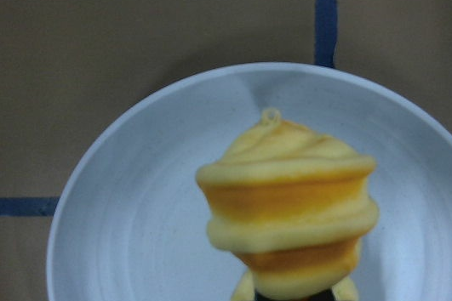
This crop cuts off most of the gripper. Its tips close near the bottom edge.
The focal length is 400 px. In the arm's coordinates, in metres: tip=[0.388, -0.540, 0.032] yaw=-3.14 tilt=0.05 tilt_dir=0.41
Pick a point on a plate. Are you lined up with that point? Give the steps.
Plate: pixel (134, 266)
Where the gripper would land: (289, 287)
Error right in the image ~ -0.074 m
Error up in the image ~ -0.003 m
Image right, in the arm's axes = (cos(yaw), sin(yaw)) = (cos(-3.14), sin(-3.14)) = (-1.000, -0.002)
Image up, in the arm's axes = (-sin(yaw), cos(yaw)) = (0.002, -1.000)
Move = error right * image right + error up * image up = -0.074 * (-1.000, -0.002) + (-0.003) * (0.002, -1.000) = (0.074, 0.003) m
New position = tip + move = (0.388, -0.540) + (0.074, 0.003) = (0.462, -0.537) m
Length of the move = sqrt(0.074**2 + 0.003**2) = 0.074 m
Lined up (within 0.02 m)? 0.074 >= 0.02, so no
